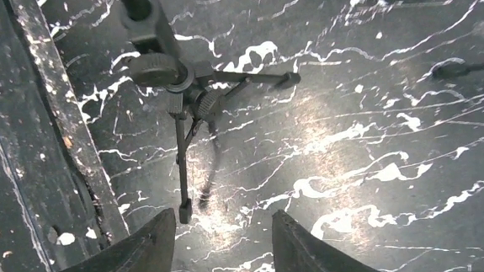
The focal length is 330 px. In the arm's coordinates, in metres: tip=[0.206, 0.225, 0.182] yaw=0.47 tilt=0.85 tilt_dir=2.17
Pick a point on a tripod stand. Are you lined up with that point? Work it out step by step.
Tripod stand: at (161, 66)
Where the gripper would land if it went straight down: (248, 189)
Offset right in the picture ≈ -0.031 m
Offset up in the picture ≈ 0.070 m
Picture right, in the arm's axes = (cos(yaw), sin(yaw)) = (cos(0.47), sin(0.47)) = (0.892, 0.453)
Picture up, in the arm's axes = (-sin(yaw), cos(yaw)) = (-0.453, 0.892)
Move = offset right × picture right + offset up × picture up = -0.031 × (0.892, 0.453) + 0.070 × (-0.453, 0.892) = (-0.059, 0.048) m
Target = tip + move = (0.206, 0.225) + (-0.059, 0.048) = (0.147, 0.273) m
Length of the move = √((-0.059)² + 0.048²) = 0.076 m
Lined up (within 0.02 m)? 0.076 ≥ 0.02, so no
